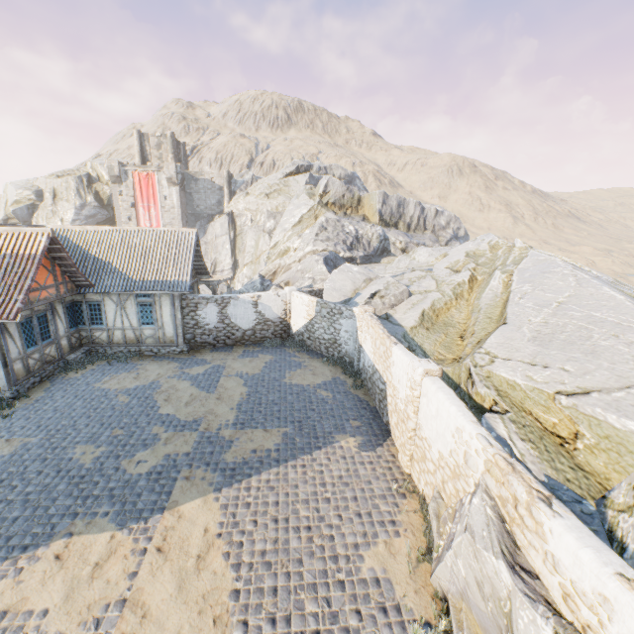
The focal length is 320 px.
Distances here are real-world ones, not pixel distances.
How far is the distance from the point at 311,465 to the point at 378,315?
8.78 meters

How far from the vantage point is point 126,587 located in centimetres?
602

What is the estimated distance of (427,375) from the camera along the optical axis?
27.0 feet

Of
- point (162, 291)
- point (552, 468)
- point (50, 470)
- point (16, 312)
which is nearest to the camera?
point (552, 468)

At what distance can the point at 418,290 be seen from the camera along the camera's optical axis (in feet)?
58.4

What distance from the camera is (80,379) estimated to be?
45.6 feet

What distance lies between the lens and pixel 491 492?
5.52 meters

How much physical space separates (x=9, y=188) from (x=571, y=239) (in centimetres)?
9437

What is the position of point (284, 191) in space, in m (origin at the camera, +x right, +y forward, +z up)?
(-4.57, 45.00, 17.79)

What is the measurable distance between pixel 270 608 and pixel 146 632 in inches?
82.4

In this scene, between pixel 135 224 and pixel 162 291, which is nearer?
pixel 162 291

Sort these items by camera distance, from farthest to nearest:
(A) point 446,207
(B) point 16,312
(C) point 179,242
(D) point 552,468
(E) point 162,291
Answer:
(A) point 446,207
(C) point 179,242
(E) point 162,291
(B) point 16,312
(D) point 552,468

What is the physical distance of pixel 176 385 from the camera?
44.7 feet

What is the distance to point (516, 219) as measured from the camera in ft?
206

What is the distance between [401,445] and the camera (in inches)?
367

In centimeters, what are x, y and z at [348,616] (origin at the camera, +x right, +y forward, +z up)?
(56, 566, -535)

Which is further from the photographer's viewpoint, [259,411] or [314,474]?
[259,411]

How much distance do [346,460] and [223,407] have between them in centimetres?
520

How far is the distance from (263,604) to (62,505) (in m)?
5.58

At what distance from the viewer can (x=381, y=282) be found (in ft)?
57.3

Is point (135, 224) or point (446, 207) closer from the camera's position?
point (135, 224)

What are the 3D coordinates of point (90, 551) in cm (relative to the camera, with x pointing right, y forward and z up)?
(-476, 667, -493)

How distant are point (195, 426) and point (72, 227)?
44.3 ft
